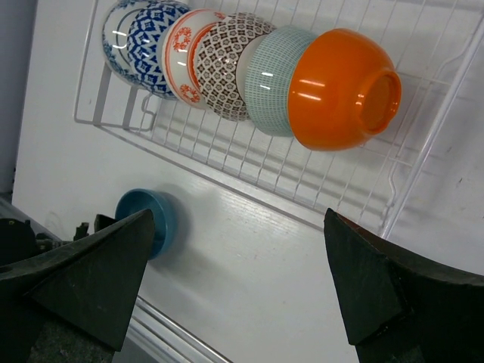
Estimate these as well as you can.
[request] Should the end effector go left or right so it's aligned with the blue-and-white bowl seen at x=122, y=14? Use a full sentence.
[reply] Compared with the jaws, the blue-and-white bowl seen at x=122, y=14 is off to the left.
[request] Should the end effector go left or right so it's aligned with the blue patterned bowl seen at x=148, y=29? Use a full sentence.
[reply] Compared with the jaws, the blue patterned bowl seen at x=148, y=29 is off to the left.
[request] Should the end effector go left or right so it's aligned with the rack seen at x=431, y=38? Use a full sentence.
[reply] Compared with the jaws, the rack seen at x=431, y=38 is off to the right.
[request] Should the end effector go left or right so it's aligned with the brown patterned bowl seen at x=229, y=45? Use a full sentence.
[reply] Compared with the jaws, the brown patterned bowl seen at x=229, y=45 is off to the left.
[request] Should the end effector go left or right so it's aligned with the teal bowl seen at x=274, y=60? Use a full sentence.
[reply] Compared with the jaws, the teal bowl seen at x=274, y=60 is off to the right.
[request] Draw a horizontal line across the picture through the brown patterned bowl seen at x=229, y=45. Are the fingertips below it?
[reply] Yes.
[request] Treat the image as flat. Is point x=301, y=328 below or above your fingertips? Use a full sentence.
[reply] In the image, point x=301, y=328 is below the fingertips.
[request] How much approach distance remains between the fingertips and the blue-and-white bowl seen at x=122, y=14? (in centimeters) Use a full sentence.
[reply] To be level with the blue-and-white bowl seen at x=122, y=14, the gripper must still advance 29.6 centimeters.
